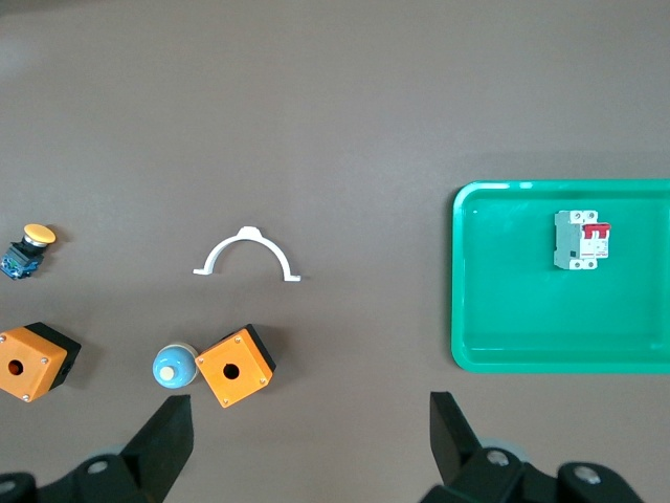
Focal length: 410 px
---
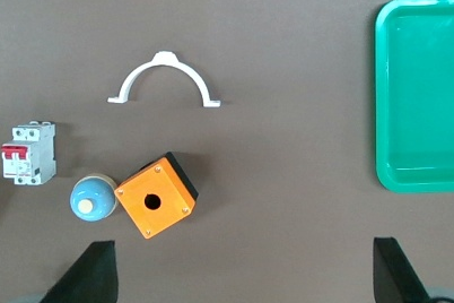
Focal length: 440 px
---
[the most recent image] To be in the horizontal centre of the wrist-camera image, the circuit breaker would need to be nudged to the right.
